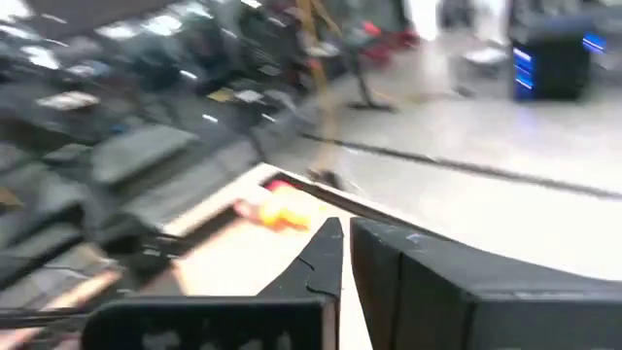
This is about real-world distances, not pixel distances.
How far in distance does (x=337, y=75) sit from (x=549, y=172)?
342.6 cm

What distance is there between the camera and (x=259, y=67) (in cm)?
233.9

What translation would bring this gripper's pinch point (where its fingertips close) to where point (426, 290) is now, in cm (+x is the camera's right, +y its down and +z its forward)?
(0.9, 0.2, -5.3)

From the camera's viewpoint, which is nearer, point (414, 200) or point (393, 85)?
point (414, 200)

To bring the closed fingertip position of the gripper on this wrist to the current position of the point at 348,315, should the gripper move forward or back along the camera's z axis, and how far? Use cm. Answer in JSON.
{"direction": "forward", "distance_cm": 32.8}

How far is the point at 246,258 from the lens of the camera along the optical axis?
24.50 inches

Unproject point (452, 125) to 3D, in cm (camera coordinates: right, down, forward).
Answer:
(112.8, -40.6, 260.6)

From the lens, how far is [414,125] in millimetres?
2829

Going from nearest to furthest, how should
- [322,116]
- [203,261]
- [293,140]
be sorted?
[203,261] < [293,140] < [322,116]

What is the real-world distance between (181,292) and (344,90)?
4125 millimetres

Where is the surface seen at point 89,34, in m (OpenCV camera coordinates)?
(-2.175, -1.344, 2.981)

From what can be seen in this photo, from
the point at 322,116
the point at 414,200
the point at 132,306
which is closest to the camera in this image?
the point at 132,306

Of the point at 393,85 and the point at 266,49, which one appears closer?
the point at 266,49

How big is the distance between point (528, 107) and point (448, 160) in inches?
35.34

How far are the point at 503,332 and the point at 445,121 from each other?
2948 millimetres

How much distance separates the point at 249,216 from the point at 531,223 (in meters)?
1.46

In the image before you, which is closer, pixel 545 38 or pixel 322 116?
pixel 545 38

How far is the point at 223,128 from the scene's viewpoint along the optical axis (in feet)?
13.01

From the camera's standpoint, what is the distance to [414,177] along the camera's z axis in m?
2.17

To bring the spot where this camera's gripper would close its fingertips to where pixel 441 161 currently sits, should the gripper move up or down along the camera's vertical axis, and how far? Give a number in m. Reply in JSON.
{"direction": "up", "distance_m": 0.110}

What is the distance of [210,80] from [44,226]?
120.89 inches

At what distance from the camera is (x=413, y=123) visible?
9.433ft

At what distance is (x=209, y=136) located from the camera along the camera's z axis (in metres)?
3.89

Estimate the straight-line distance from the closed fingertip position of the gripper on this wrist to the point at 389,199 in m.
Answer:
1.99

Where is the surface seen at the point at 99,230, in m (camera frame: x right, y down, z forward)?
(-0.415, 0.107, 0.595)

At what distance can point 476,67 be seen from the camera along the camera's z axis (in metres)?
3.36

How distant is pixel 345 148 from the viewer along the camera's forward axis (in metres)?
2.90
